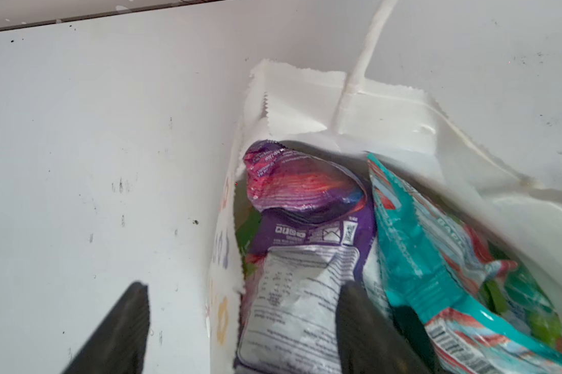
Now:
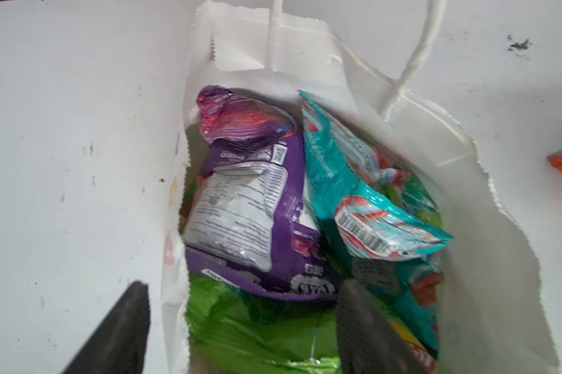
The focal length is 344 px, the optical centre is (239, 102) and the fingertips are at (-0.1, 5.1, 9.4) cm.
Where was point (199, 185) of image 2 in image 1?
[251, 268]
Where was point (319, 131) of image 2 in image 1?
[398, 209]
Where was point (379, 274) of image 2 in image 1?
out of view
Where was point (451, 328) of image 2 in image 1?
out of view
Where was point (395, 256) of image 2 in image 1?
out of view
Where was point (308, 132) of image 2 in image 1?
[381, 207]
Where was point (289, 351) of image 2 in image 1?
out of view
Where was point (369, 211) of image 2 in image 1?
[481, 335]
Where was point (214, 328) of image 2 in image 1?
out of view
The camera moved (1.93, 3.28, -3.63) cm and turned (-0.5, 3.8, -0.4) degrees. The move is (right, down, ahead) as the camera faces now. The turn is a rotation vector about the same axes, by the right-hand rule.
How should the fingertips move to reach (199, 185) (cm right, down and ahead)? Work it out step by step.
Match in image 1: (251, 268)
Lens distortion: small
Corrected for the turn = (251, 268) rotated by (0.5, -3.8, 0.4) degrees = (227, 264)
Parallax in y = 264 - 185 = 79 px
Pixels from centre = 264 - 102 = 162 px
Depth = (focal length * move down - pixels from centre * move ahead) / parallax = (344 * 3.28 - 162 * (-3.63)) / 79 = (1128.32 - (-588.06)) / 79 = 1716.38 / 79 = 21.7 cm
Right of the camera: about -2.6 cm
Down from the camera: about 4.9 cm
Offset = (right, down, depth) - fingertips = (-2.6, 4.9, 21.7) - (-0.1, 5.1, 9.4) = (-2.5, -0.2, 12.3) cm
Between the fingers? no
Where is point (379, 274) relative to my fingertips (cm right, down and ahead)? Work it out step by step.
Match in image 1: out of view, so can't triangulate
Depth by eye: about 23.4 cm
Right of the camera: about 9.5 cm
Down from the camera: about 11.0 cm
Offset = (right, down, depth) - fingertips = (9.5, 11.0, 23.4) - (-0.1, 5.1, 9.4) = (9.6, 5.9, 14.0) cm
Between the fingers? no
